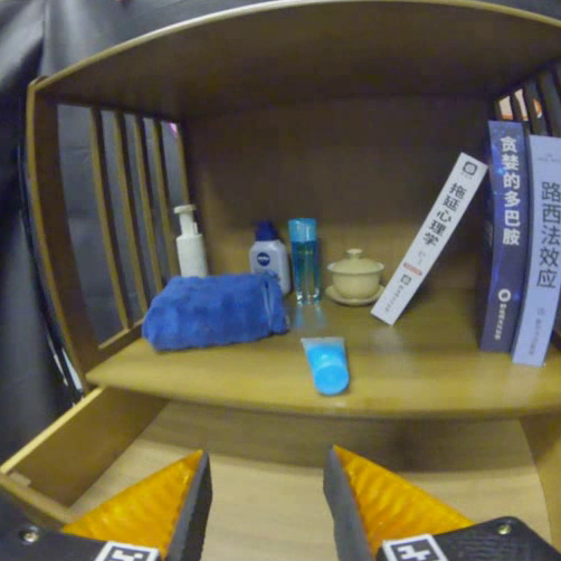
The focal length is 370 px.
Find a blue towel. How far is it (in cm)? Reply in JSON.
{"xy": [212, 311], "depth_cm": 41.6}
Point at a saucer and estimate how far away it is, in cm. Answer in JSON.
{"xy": [332, 294], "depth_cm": 54.4}
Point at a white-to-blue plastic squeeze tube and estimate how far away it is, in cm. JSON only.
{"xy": [322, 346], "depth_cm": 36.6}
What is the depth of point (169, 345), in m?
0.417
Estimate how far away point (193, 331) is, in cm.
41.3
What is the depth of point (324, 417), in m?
0.445
